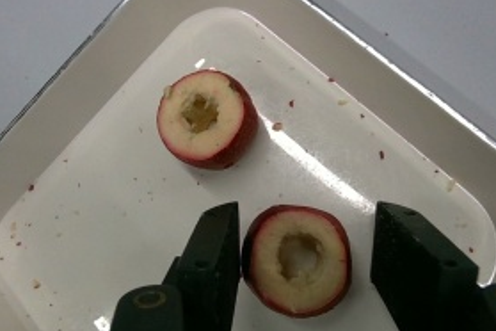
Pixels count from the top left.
Operator: One statement says the tray seen at (68, 214) is right of the image centre; another says it is left. Which should be rejected, the first or the second?
Robot: the first
Operator: Which way does the tray seen at (68, 214) travel if it's shoved outward, away from the photo's middle, right or left?
Robot: left
